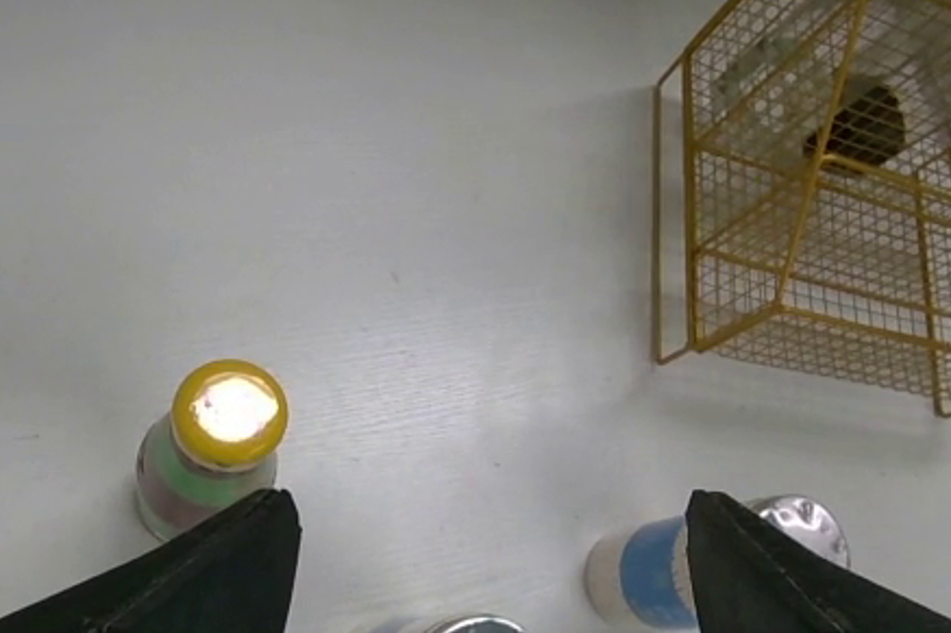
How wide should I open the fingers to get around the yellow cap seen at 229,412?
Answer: about 3.3 cm
